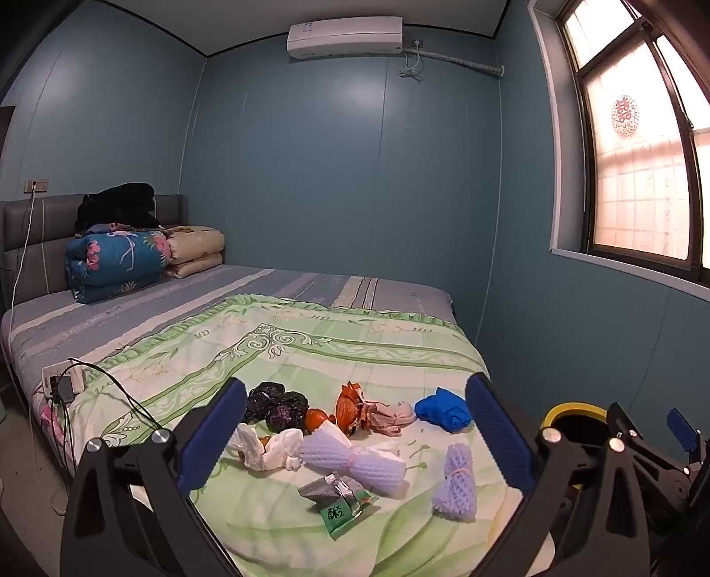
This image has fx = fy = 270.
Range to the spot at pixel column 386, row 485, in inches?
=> 11.7
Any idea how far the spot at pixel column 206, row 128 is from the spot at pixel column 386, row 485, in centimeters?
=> 280.7
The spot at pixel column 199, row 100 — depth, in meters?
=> 1.801
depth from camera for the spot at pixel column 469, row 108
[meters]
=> 1.470
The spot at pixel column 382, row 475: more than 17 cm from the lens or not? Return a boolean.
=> True
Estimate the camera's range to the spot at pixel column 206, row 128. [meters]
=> 1.869
